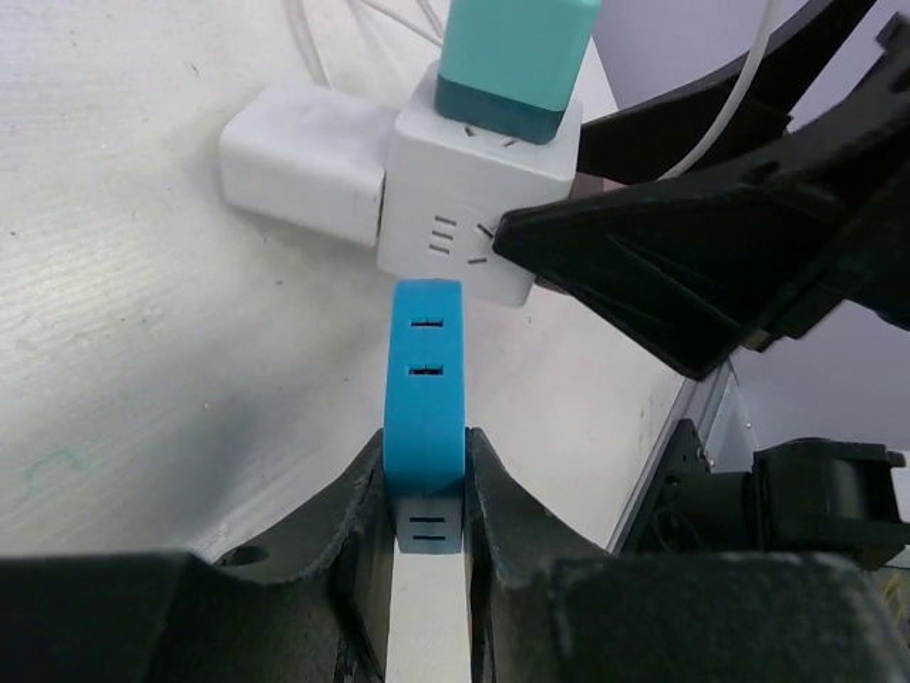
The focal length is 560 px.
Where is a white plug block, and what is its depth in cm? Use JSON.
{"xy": [457, 177], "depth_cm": 18.3}
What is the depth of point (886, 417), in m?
0.614
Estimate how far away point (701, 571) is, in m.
0.033
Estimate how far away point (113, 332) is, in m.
0.170
